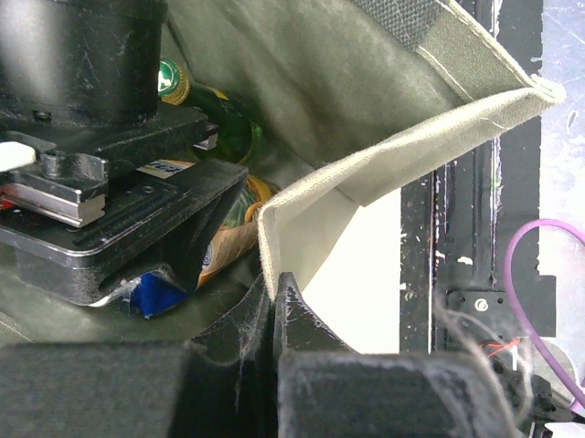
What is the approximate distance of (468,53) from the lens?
0.116 m

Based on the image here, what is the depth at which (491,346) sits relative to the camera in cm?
38.3

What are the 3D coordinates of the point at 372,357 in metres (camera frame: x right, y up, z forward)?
(0.007, -0.013, 0.033)

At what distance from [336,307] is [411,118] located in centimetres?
28.2

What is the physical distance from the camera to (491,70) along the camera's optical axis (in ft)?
0.377

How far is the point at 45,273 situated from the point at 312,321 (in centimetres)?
6.9

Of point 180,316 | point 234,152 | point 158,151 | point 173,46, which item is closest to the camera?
point 158,151

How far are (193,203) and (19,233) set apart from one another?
0.054 m

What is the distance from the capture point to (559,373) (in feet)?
1.254

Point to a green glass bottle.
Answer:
(218, 119)

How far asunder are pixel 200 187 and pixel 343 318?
0.992 feet

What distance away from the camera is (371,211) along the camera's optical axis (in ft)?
1.312

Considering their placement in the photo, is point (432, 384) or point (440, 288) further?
point (440, 288)

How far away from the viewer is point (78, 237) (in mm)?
86

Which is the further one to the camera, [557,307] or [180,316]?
[557,307]

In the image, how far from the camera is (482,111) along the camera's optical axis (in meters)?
0.112

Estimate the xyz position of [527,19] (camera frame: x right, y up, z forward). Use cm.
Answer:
(25.3, 22.3, 38.6)

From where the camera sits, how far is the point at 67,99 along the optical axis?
97 millimetres
